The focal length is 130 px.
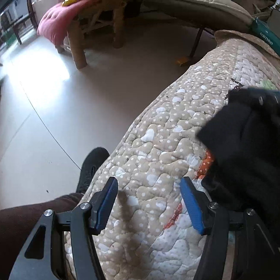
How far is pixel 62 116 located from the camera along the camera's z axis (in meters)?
0.477

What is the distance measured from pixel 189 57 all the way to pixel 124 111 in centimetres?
41.4

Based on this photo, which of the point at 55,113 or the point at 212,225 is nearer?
the point at 212,225

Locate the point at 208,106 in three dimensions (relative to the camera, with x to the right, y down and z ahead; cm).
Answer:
(8.6, -4.4, 14.8)

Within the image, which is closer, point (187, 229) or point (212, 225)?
point (212, 225)

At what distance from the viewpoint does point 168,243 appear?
8.8 centimetres

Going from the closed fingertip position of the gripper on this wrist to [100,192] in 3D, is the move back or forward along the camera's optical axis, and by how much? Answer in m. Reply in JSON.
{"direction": "back", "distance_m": 0.037}

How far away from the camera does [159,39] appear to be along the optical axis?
2.271 ft

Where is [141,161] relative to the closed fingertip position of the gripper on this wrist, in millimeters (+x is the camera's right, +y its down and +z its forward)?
(-7, -17, 11)

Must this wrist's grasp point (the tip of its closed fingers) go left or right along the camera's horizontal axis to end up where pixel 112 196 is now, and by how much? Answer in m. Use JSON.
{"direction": "left", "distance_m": 0.032}

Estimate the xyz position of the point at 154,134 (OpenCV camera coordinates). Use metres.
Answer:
(0.016, -0.006, 0.150)

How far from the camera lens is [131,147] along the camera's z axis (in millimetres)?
160

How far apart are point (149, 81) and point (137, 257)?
23.84 inches

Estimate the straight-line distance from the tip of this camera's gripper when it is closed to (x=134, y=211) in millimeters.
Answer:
36

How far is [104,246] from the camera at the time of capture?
9.4 centimetres

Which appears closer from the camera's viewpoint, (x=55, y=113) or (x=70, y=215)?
(x=70, y=215)

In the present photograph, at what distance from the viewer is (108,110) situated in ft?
1.641

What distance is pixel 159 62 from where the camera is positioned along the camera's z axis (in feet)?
1.998

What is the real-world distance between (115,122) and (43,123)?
0.330m

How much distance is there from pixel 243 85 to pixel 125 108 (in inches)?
16.46

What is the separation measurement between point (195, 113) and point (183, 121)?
0.066ft

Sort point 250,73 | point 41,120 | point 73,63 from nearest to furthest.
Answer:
point 250,73 → point 41,120 → point 73,63

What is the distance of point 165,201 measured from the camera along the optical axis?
10.8 centimetres

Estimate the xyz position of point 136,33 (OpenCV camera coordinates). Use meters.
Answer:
(-0.039, -0.735, 0.698)

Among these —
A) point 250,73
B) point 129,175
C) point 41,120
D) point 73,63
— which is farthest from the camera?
point 73,63

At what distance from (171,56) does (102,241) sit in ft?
2.695

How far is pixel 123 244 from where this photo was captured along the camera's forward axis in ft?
0.307
